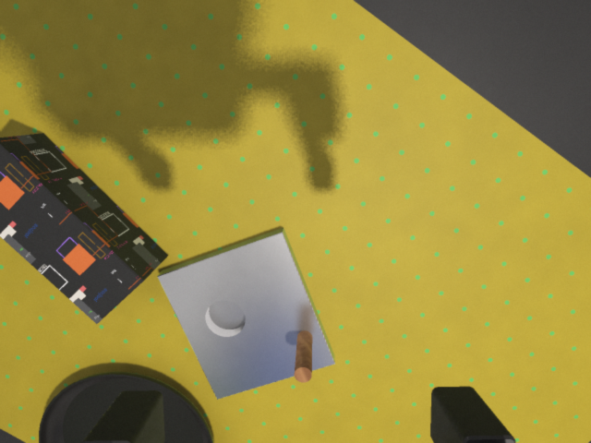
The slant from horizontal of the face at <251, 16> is 0°.
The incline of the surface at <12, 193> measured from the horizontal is 0°.
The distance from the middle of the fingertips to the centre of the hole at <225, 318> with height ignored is 9.1 cm.
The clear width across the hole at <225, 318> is 2.8 cm.
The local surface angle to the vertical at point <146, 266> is 0°.
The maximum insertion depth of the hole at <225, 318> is 1.0 cm.
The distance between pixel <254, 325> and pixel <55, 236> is 13.8 cm.
